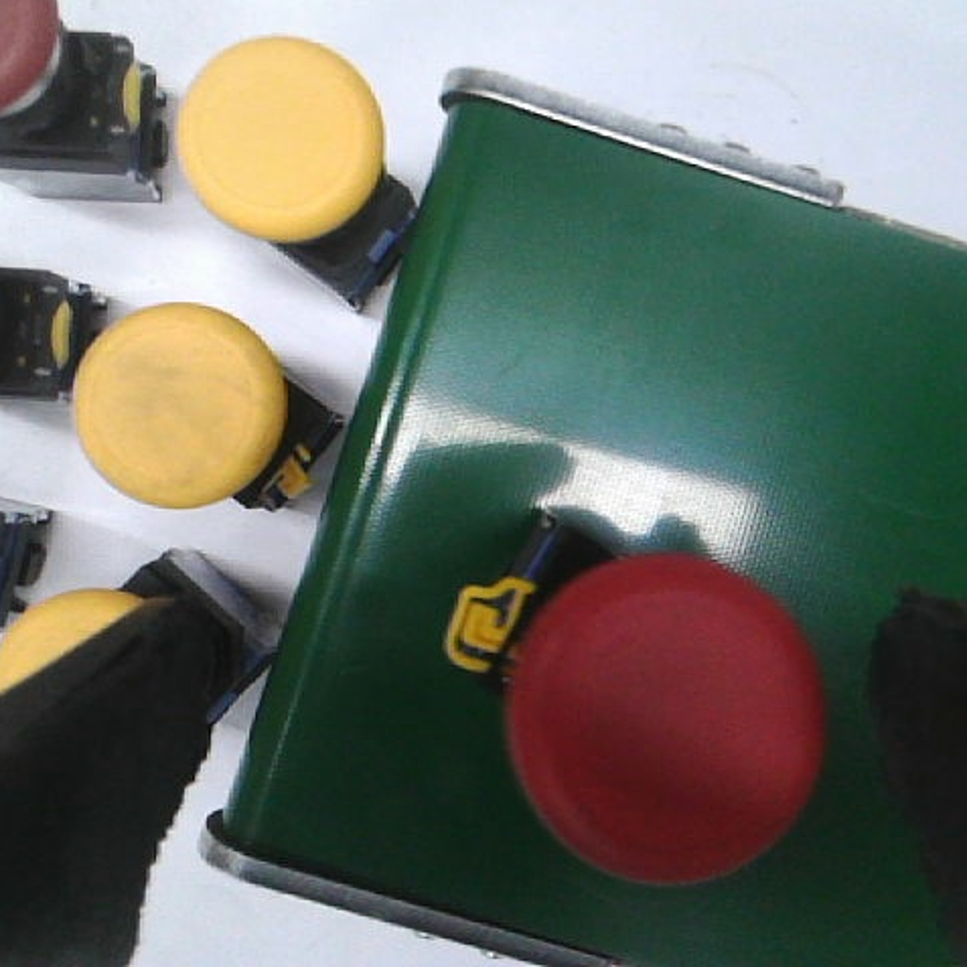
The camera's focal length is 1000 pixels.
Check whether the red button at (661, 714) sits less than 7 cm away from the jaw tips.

Yes

